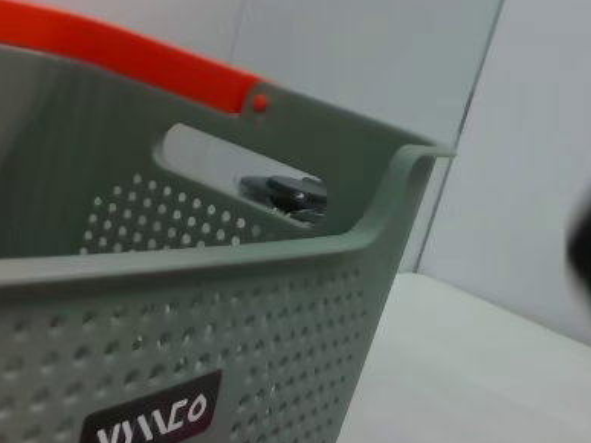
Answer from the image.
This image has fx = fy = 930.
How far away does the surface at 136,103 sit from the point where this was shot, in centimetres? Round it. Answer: 50 cm.
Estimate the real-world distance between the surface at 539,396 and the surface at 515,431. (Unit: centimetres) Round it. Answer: 10 cm.
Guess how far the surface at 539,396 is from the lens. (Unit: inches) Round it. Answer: 29 in.
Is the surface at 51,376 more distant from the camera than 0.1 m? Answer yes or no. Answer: Yes.
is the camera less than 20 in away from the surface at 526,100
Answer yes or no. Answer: No.
